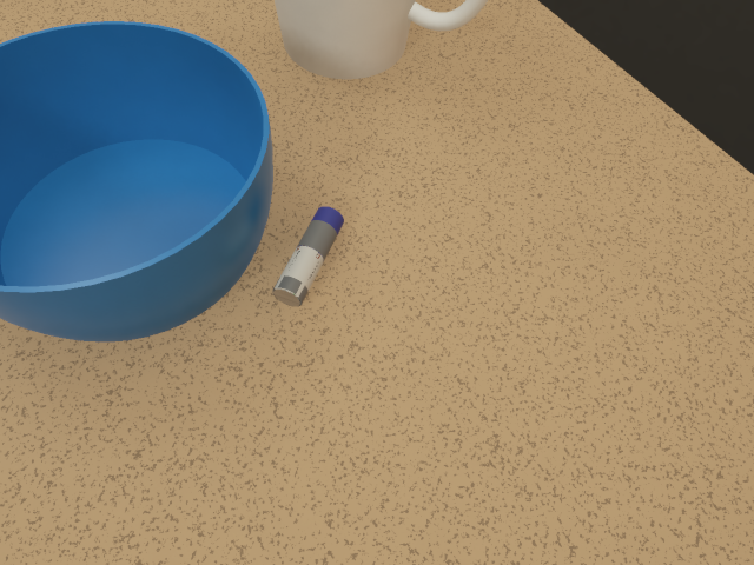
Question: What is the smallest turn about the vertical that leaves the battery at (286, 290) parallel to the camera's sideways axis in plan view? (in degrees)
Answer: About 70 deg

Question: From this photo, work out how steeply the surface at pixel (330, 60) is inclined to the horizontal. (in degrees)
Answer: About 84 deg

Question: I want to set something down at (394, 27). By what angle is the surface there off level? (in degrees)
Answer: About 85 deg

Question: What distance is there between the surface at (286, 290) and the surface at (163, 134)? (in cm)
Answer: About 12.6 centimetres

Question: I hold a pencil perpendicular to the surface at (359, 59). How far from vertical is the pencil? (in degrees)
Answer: About 84 deg

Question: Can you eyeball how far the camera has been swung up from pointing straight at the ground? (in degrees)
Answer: About 32 deg

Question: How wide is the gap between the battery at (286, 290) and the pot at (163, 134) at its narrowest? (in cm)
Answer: About 1.5 centimetres

